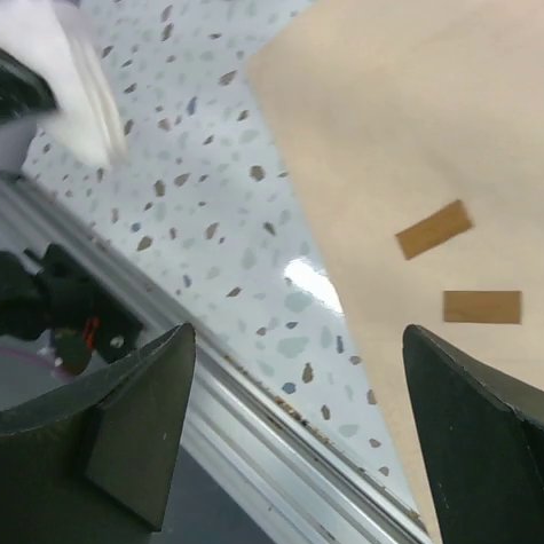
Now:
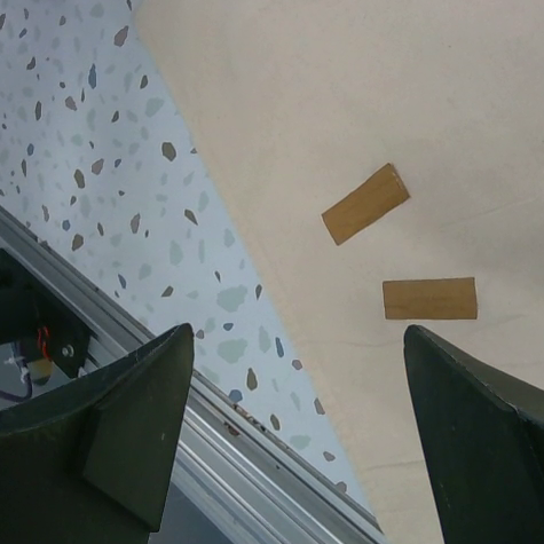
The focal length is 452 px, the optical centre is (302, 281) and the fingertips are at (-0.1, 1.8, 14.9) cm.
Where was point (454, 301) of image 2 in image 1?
[503, 309]
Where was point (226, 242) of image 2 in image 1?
[301, 252]
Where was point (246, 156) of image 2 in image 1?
[333, 183]
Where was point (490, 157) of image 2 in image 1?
[542, 201]
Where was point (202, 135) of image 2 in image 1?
[292, 163]
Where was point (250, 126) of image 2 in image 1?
[339, 160]
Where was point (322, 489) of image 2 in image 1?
[358, 480]
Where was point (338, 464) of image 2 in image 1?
[383, 450]
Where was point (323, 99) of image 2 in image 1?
[408, 146]
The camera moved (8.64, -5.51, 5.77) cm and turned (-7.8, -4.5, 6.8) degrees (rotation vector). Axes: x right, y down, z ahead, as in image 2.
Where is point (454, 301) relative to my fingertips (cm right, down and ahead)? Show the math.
In image 1: (503, 309)
Lens distortion: small
With the camera's turn undone = (503, 309) rotated by (7.8, 4.5, -6.8) degrees = (546, 220)
Parallax in x = 546 - 454 = 92 px
Pixels from centre = 546 - 302 = 244 px
Depth = (focal length × move right - pixels from centre × move ahead) / parallax = (452 × 8.64 - 244 × 5.77) / 92 = (3905.28 - 1407.88) / 92 = 2497.4 / 92 = 27.1 cm
Right of the camera = (x - centre x) × depth / focal length = (454 - 302) × 27.1 / 452 = 9.1 cm
Down from the camera = (y - centre y) × depth / focal length = (301 - 281) × 27.1 / 452 = 1.2 cm
Offset = (right, down, depth) - fingertips = (9.1, 1.2, 27.1) - (-0.1, 1.8, 14.9) = (9.2, -0.6, 12.2) cm
Would closing now pinch that exact spot? no
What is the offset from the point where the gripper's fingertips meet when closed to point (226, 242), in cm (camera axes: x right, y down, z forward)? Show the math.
In image 1: (301, 252)
Lens distortion: small
With the camera's turn undone = (301, 252) rotated by (7.8, 4.5, -6.8) degrees = (330, 187)
Parallax in x = 330 - 226 = 104 px
Pixels from centre = 330 - 302 = 28 px
Depth = (focal length × move right - pixels from centre × move ahead) / parallax = (452 × 8.64 - 28 × 5.77) / 104 = (3905.28 - 161.56) / 104 = 3743.72 / 104 = 36.0 cm
Right of the camera = (x - centre x) × depth / focal length = (226 - 302) × 36.0 / 452 = -6.1 cm
Down from the camera = (y - centre y) × depth / focal length = (242 - 281) × 36.0 / 452 = -3.1 cm
Offset = (right, down, depth) - fingertips = (-6.1, -3.1, 36.0) - (-0.1, 1.8, 14.9) = (-6.0, -4.9, 21.1) cm
Would closing now pinch that exact spot? no
